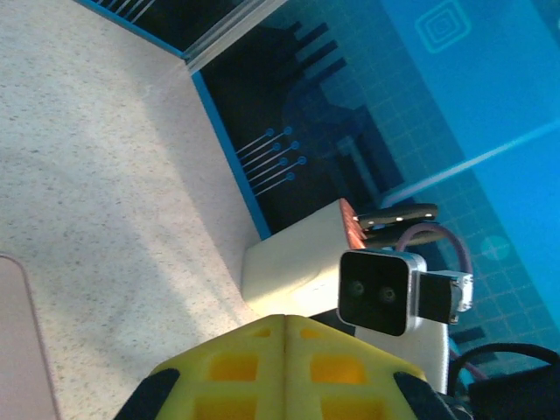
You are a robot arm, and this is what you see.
The point at (x=50, y=41) is how far from the camera, in inches? Leave out the unit. 17.5
How far from the camera would you say the point at (x=430, y=49) is, in inches? Leave out the unit. 24.5
How far would I have to move to get from the point at (x=151, y=238) to the point at (x=50, y=41) in a straight line, in inches? Leave out the unit. 11.5
Say the depth of the point at (x=355, y=188). Give it in inches. Leave out the unit. 27.2
For this image, determine the depth of the point at (x=507, y=331). Give it in inches. Leave out the unit. 23.4
Tell me which of the point at (x=151, y=238) and the point at (x=87, y=304) sits nearer to the lens. point at (x=87, y=304)
